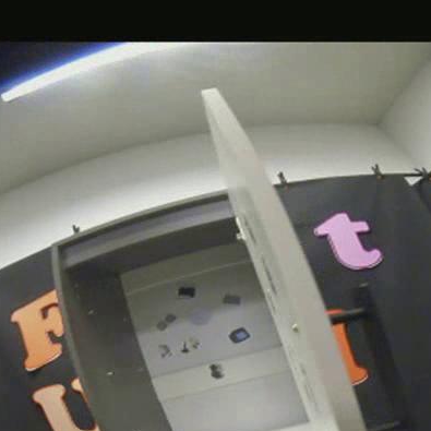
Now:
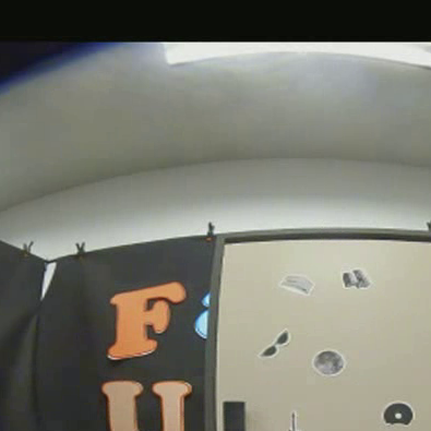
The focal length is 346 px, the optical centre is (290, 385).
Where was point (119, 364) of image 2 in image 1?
[38, 373]
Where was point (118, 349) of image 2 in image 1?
[32, 360]
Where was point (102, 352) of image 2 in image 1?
[20, 367]
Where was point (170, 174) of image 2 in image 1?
[44, 176]
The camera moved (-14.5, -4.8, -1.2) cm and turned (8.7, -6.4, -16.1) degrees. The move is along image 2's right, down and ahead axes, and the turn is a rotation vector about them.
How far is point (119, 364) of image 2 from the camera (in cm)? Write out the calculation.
In image 1: (38, 373)
Lens distortion: too large to triangulate
Depth by eye: about 93.3 cm
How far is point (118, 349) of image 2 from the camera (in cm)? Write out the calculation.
In image 1: (32, 360)
Lens distortion: too large to triangulate
Depth by eye: about 92.9 cm
